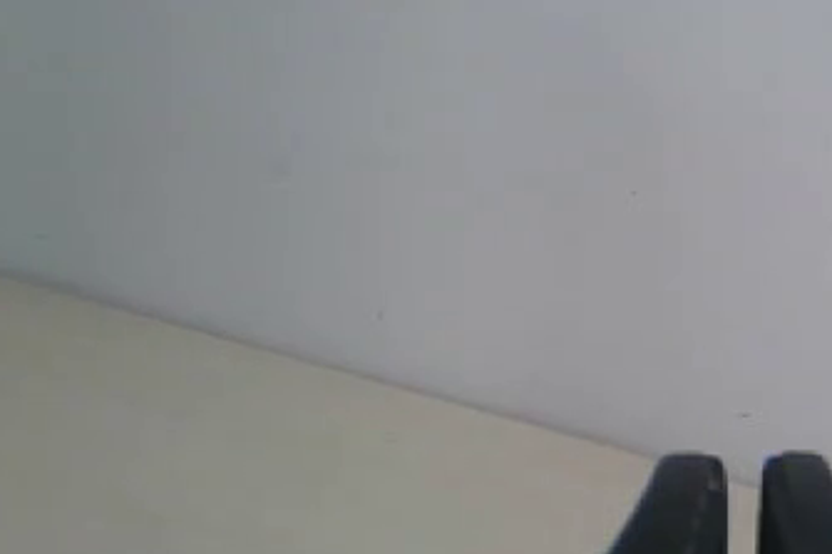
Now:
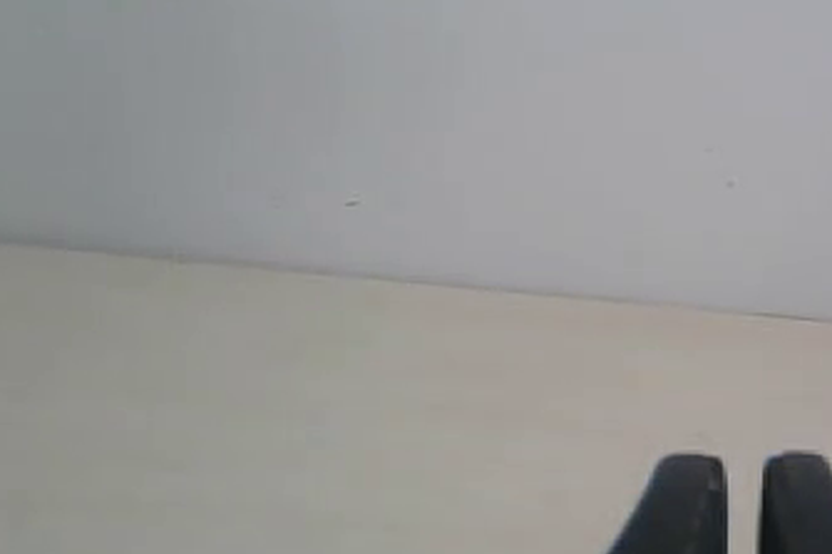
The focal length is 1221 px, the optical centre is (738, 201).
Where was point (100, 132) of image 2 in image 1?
[557, 327]
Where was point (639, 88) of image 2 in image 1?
out of view
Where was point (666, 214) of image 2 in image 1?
out of view
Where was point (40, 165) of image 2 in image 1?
[507, 347]
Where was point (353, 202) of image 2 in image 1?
[750, 417]
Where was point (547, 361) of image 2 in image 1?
out of view
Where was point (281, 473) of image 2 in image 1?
out of view
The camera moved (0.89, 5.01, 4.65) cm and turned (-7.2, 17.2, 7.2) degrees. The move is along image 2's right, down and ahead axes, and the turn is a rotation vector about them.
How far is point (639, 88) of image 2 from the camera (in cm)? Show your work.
In image 1: out of view, so can't triangulate
Depth ≈ 67.5 cm
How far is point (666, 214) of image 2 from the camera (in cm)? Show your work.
In image 1: out of view, so can't triangulate
Depth ≈ 70.6 cm
